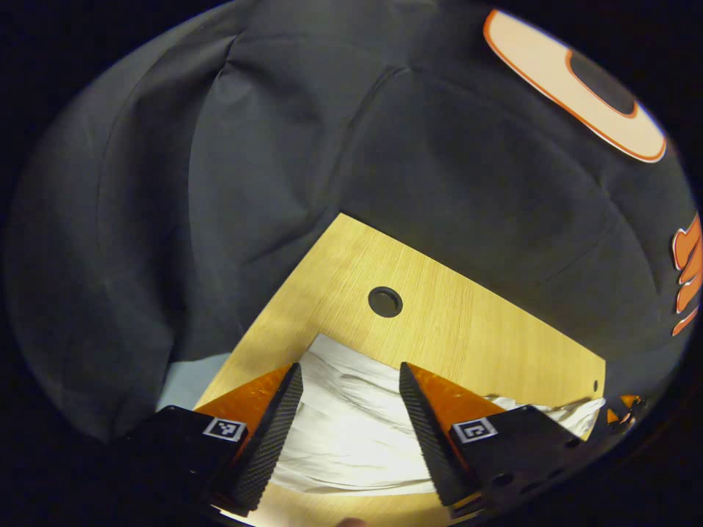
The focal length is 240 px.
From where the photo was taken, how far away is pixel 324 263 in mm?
341

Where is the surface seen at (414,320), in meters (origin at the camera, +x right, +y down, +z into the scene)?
(0.092, 0.093, 0.323)

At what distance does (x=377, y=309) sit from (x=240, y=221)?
248mm

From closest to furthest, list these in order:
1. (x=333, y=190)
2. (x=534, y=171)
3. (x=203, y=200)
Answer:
(x=534, y=171) → (x=203, y=200) → (x=333, y=190)

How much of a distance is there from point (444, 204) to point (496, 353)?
0.293 m

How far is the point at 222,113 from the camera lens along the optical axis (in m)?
0.198

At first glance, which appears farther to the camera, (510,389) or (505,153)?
(510,389)

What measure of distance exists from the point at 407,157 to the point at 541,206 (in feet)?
0.676

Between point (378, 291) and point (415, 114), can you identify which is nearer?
point (415, 114)

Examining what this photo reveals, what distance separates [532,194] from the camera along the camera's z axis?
23.4 cm

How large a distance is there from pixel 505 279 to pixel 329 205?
0.354 metres

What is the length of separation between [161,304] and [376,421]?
1.397 ft

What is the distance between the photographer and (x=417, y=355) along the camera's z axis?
0.289 meters

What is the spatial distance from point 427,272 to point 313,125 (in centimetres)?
31.0

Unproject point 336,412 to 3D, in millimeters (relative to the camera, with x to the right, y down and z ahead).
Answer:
(-15, 173, 195)

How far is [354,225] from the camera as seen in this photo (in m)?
0.403

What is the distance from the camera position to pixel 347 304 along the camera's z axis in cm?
31.1

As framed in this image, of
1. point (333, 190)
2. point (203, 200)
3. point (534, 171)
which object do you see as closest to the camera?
point (534, 171)

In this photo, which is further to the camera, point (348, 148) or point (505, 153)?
point (348, 148)

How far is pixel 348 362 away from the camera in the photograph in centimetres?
24.7

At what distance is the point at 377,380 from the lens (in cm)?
23.8

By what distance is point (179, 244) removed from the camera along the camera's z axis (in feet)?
0.980

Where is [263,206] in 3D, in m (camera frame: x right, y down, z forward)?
(-0.127, -0.095, 0.313)
